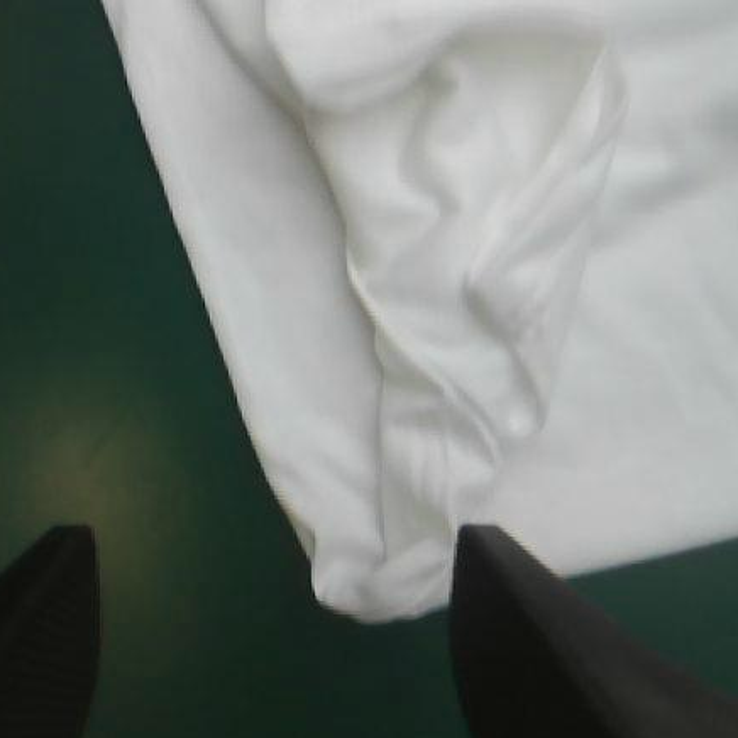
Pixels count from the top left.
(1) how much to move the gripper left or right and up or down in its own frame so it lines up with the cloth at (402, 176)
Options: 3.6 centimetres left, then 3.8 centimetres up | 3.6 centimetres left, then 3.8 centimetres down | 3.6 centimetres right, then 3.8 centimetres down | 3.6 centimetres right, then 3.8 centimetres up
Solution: 3.6 centimetres right, then 3.8 centimetres up
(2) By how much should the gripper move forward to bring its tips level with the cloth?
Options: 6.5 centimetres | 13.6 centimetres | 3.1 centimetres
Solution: 13.6 centimetres
